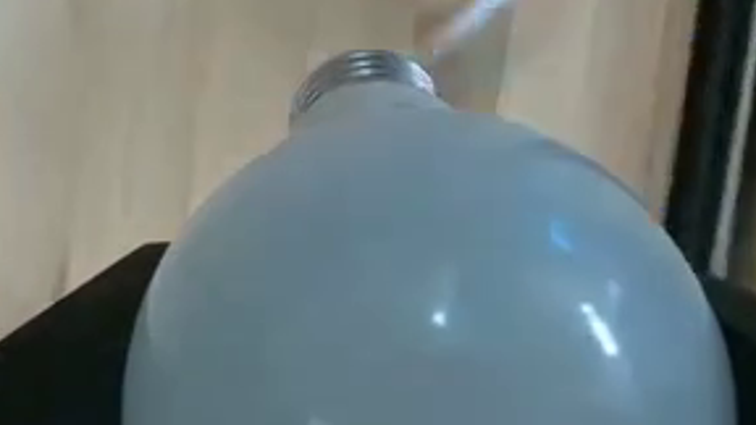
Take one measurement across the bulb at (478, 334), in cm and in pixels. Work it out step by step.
Actual size ≈ 5.3 cm
Endpoints: (135, 334), (717, 334)
Size in the image = 717 − 135 = 582 px
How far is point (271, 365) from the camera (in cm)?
7.2
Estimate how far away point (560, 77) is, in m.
0.42
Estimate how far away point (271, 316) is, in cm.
7.3
